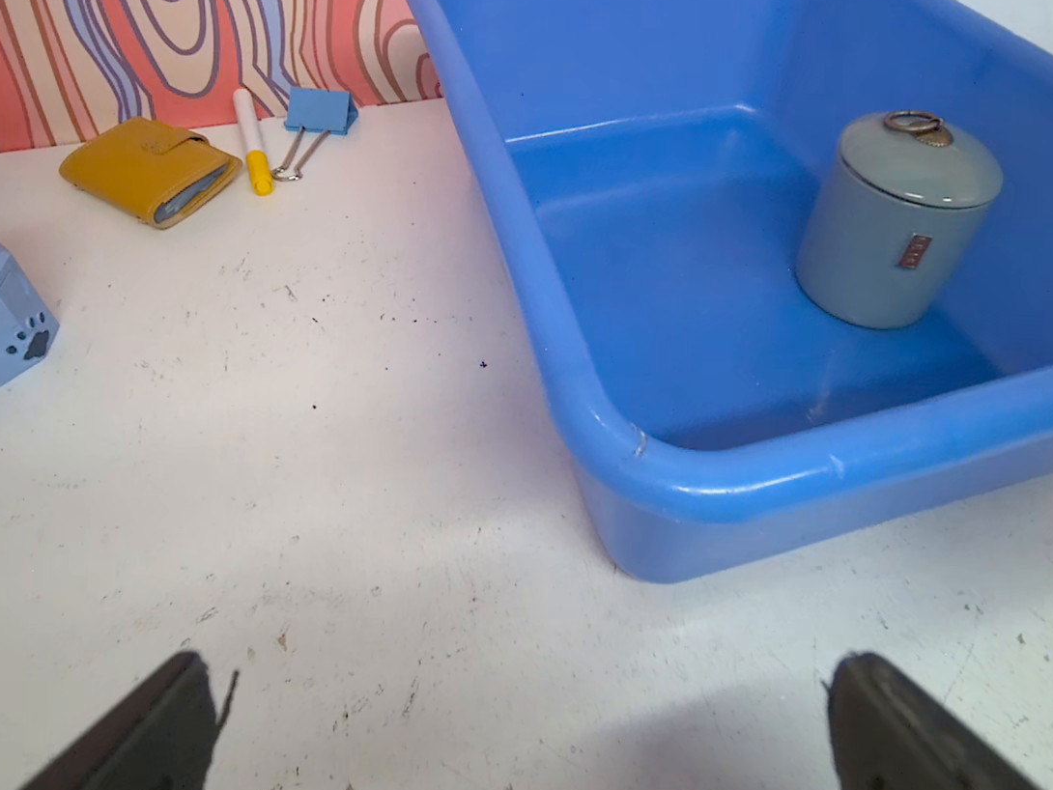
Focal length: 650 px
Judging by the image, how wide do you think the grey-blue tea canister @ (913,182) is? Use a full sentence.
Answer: The width of the grey-blue tea canister @ (913,182) is 7.8 cm.
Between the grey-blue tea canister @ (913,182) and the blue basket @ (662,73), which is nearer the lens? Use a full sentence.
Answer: When the blue basket @ (662,73) and the grey-blue tea canister @ (913,182) are compared by distance to the camera, the closer is the grey-blue tea canister.
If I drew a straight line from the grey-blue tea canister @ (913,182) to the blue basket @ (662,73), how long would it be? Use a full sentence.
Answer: The grey-blue tea canister @ (913,182) and the blue basket @ (662,73) sit about 23.0 cm from each other.
